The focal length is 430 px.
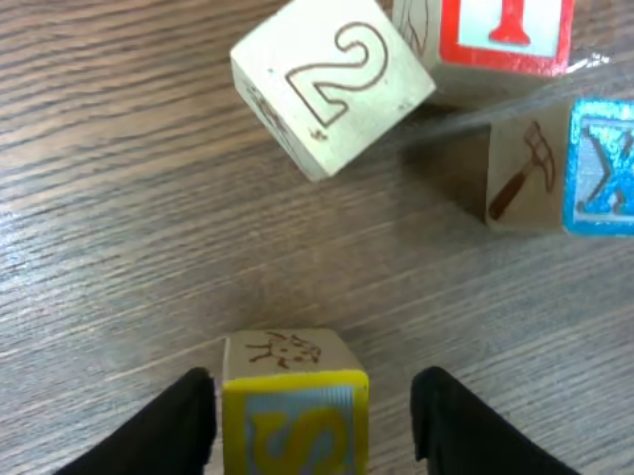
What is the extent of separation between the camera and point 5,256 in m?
0.103

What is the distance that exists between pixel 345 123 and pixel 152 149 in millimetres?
52

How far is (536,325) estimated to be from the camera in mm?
127

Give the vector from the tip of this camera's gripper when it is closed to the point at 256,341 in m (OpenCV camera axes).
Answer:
(-0.015, -0.009, 0.009)

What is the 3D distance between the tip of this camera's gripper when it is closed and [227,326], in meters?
0.031

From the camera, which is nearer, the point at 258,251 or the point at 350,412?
the point at 350,412

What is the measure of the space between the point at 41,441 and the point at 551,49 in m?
0.150

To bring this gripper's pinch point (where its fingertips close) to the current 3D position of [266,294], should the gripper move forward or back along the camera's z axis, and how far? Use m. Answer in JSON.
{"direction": "forward", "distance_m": 0.019}

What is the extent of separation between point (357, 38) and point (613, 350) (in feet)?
0.405

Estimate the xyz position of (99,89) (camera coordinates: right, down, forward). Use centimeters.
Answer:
(-5.3, -3.6, 10.4)

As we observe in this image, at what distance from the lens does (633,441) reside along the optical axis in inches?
5.35

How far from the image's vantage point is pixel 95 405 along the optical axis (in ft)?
0.358

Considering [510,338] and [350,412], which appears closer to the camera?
[350,412]

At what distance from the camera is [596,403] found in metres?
0.133

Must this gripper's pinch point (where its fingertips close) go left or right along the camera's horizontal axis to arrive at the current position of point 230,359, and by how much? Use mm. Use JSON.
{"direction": "left", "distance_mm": 18}

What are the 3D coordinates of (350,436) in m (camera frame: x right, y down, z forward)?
(0.007, 0.039, 0.083)

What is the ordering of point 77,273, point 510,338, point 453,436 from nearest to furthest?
point 453,436
point 77,273
point 510,338

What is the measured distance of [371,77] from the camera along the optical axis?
83 mm

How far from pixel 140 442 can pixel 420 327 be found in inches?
3.20

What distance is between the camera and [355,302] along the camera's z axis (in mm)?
118

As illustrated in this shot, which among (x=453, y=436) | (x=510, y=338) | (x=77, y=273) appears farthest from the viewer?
(x=510, y=338)

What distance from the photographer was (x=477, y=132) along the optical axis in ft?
0.392

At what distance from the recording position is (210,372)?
0.371 ft

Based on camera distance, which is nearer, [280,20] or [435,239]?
[280,20]

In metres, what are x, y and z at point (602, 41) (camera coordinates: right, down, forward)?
(0.084, -0.058, 0.124)

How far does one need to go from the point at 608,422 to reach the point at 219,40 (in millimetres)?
162

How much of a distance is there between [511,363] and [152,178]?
0.114 metres
